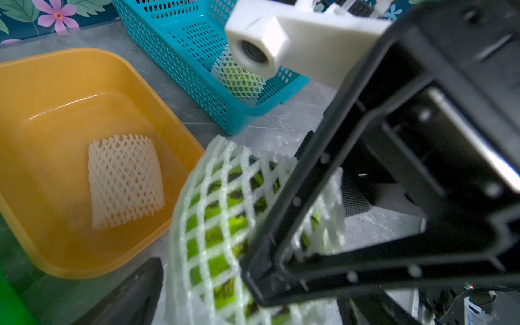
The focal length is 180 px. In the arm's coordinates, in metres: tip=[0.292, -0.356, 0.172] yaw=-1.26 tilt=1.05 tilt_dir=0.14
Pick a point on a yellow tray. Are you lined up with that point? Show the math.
Yellow tray: at (76, 96)
Spot straight below the gripper: (215, 277)
Gap right in the image ≈ -0.222 m
Gap up in the image ≈ 0.209 m
Image right, in the arm's axes = (cos(yaw), sin(yaw)) = (cos(-1.26), sin(-1.26)) = (0.306, -0.952)
Image up, in the arm's axes = (-sin(yaw), cos(yaw)) = (0.952, 0.306)
Move = gap right × image right + gap up × image up = -0.222 × (0.306, -0.952) + 0.209 × (0.952, 0.306) = (0.131, 0.275) m
New position = tip + move = (0.292, -0.356) + (0.131, 0.275) = (0.423, -0.081) m
Length of the move = √(0.131² + 0.275²) = 0.305 m
Lined up (within 0.02 m)? 0.305 ≥ 0.02, so no
